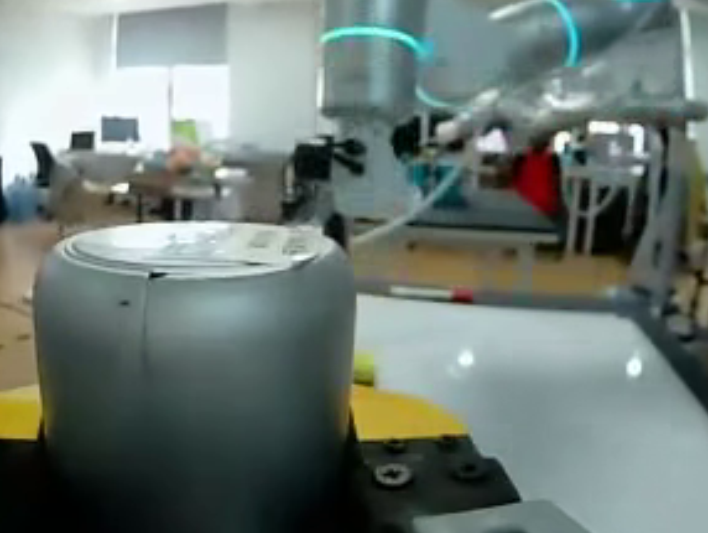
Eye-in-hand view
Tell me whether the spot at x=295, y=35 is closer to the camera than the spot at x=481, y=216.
No.
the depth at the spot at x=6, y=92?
~411 centimetres.
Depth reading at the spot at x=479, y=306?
~83 centimetres.
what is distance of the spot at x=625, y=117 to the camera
~176 centimetres.
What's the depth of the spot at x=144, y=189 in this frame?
~221 centimetres.
